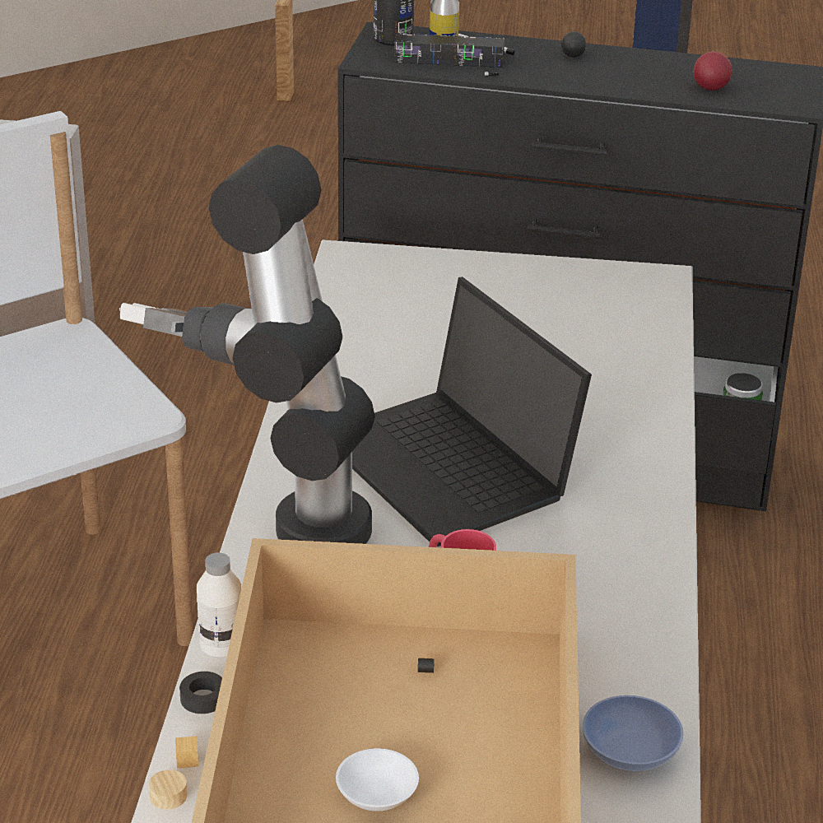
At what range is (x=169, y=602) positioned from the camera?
3461 mm

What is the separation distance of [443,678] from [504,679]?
0.244ft

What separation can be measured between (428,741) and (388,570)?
0.769 feet

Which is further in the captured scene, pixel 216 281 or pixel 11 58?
pixel 11 58

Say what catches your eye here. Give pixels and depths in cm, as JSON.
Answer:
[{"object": "cap", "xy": [425, 665], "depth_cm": 234.3}]

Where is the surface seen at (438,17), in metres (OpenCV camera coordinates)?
(0.048, -0.706, 3.446)

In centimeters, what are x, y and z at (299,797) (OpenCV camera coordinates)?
(-12.6, 43.6, 217.1)

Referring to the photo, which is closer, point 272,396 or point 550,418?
point 272,396

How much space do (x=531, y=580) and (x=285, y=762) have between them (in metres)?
0.386

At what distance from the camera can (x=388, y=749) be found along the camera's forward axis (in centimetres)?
223.9

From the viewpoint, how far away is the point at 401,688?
2329mm

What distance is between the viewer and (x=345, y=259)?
323.4 cm

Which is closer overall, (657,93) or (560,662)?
(560,662)

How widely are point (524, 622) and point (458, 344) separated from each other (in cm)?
54.1

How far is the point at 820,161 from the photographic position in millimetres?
5036

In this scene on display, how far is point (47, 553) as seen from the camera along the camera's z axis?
140.70 inches

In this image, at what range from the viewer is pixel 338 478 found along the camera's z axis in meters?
2.509

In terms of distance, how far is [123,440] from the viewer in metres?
3.073
